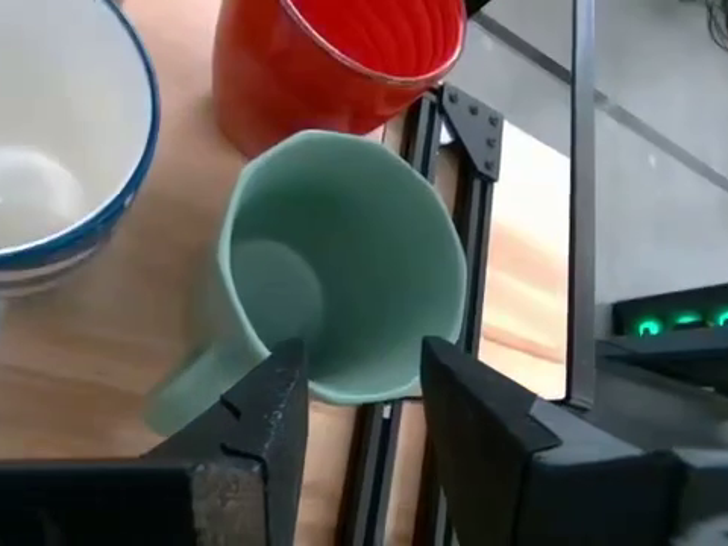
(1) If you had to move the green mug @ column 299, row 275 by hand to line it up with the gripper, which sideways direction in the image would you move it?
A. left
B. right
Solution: B. right
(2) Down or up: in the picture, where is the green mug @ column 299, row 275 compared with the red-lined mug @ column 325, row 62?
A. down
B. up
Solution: A. down
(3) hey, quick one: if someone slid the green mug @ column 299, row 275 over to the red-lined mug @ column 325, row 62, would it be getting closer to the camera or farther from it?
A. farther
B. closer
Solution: B. closer
